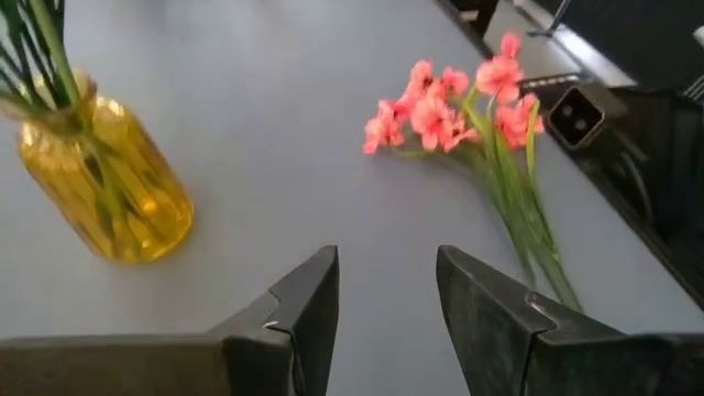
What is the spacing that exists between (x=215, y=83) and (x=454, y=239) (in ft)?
0.857

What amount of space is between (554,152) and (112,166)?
0.344 m

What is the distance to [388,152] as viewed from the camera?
30.9 cm

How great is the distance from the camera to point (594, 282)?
0.845ft

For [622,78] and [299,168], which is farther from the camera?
[622,78]

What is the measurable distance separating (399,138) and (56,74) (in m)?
0.227

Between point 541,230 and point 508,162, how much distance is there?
6.1 cm

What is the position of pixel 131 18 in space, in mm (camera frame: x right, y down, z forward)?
(-244, -200, 383)

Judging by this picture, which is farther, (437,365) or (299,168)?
(299,168)

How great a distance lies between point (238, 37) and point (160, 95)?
113 millimetres

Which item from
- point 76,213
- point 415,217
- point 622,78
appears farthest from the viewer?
point 622,78

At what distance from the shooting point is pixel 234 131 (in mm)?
304

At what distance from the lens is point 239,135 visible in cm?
30.2

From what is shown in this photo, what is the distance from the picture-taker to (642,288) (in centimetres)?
25.8

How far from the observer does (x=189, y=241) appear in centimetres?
24.3

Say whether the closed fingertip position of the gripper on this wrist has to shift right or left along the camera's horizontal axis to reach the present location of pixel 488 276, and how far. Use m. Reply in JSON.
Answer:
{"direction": "right", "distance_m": 0.020}

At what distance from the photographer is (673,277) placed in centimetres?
26.7

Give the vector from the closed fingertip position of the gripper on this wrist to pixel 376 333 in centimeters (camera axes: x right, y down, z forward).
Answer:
(0.3, 6.3, 11.2)

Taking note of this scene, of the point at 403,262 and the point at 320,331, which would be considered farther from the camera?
the point at 403,262

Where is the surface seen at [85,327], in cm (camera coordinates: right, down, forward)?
(-15.8, 7.4, 20.6)

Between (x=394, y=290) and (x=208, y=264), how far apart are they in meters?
0.125

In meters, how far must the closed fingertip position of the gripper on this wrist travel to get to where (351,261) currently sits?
0.140

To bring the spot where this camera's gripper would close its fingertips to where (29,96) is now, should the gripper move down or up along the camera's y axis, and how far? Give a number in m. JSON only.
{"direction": "up", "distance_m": 0.065}

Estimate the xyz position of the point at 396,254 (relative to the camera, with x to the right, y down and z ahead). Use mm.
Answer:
(29, 38, 254)

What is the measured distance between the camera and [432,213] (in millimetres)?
277

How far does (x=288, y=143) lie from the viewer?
0.994ft

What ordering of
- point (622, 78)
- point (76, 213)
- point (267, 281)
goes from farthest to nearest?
1. point (622, 78)
2. point (267, 281)
3. point (76, 213)
